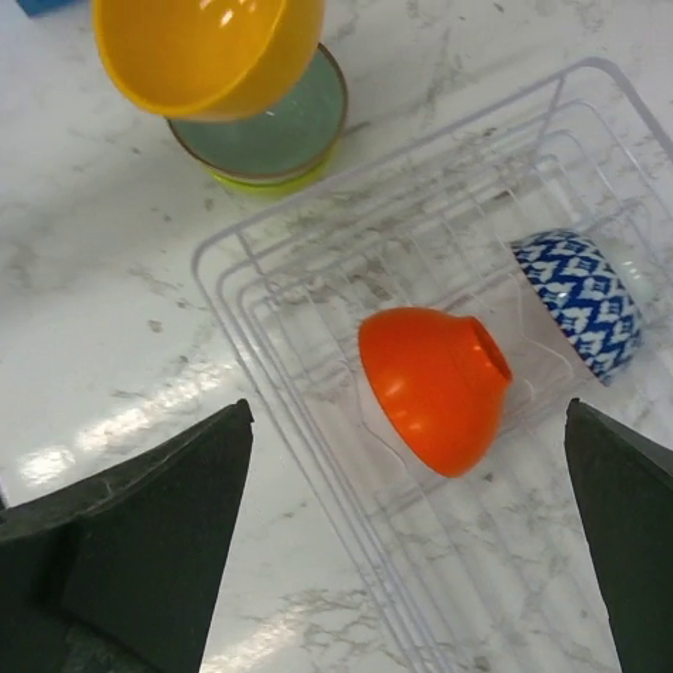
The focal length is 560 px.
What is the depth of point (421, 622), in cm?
38.8
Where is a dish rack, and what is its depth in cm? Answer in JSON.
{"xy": [475, 568], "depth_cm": 40.0}
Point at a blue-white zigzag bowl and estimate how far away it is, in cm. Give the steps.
Position in the image: (576, 283)
Edges: (542, 233), (629, 361)
Span in the image = sqrt((629 - 542)**2 + (361 - 233)**2) = 155 px
Real span ~ 9.6 cm
Distance = focal length * real span / span in the image = 560 * 9.6 / 155 = 34.7 cm
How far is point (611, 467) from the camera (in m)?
0.12
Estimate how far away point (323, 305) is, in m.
0.43
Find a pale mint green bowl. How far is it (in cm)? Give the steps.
Position in the image: (272, 148)
Edges: (207, 167), (347, 98)
Span in the image = sqrt((347 - 207)**2 + (167 - 98)**2) = 156 px
Real span ~ 10.4 cm
Distance = focal length * real span / span in the image = 560 * 10.4 / 156 = 37.3 cm
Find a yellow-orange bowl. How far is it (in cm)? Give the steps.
Position in the image: (197, 60)
Edges: (101, 61), (310, 61)
Span in the image = 310 - 101 = 209 px
Real span ~ 8.5 cm
Distance = focal length * real span / span in the image = 560 * 8.5 / 209 = 22.8 cm
